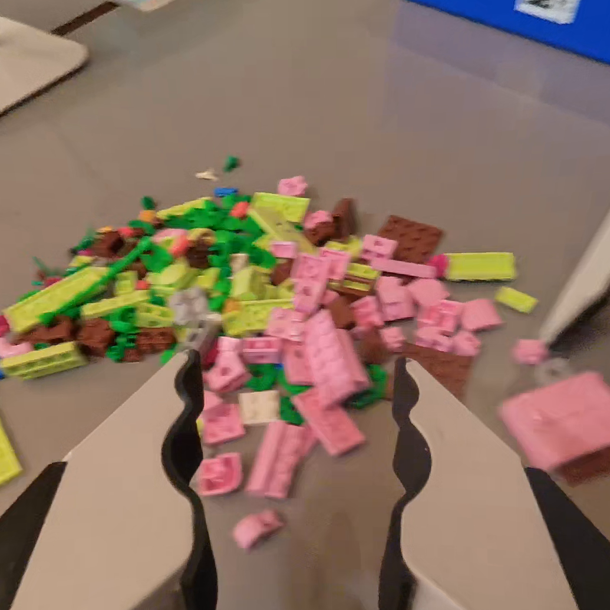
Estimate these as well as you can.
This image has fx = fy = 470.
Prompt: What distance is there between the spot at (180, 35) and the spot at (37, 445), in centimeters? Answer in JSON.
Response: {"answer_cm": 38.4}

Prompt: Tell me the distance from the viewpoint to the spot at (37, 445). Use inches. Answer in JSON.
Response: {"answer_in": 8.0}

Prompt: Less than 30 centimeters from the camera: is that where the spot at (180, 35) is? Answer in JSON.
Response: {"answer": false}

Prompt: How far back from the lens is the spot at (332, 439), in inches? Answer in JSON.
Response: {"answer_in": 7.5}

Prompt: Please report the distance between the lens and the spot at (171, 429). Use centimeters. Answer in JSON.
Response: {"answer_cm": 9.7}

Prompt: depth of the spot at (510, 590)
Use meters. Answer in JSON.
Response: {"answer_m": 0.061}

